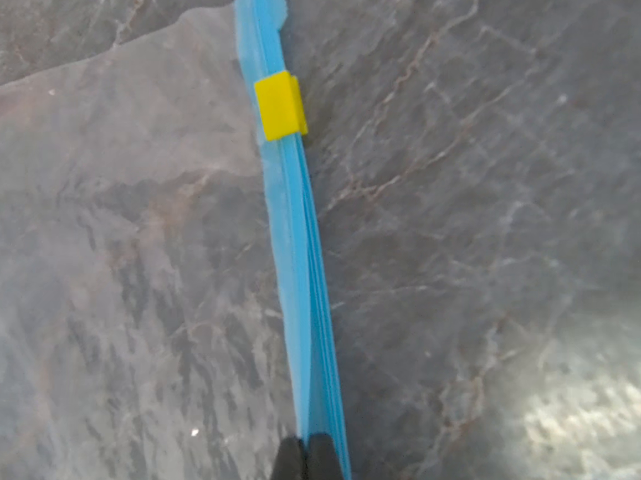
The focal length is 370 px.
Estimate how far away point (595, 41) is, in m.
0.080
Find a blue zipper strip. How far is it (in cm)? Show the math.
Pixel: (263, 3)
Edges: (271, 243), (319, 236)
Size in pixels = √((319 - 271)² + (243 - 236)²) = 49 px
Real size ≈ 1.3 cm
Distance = focal length × real size / size in pixels = 370 × 1.3 / 49 = 9.8 cm
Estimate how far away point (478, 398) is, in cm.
9.0
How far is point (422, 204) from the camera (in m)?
0.092
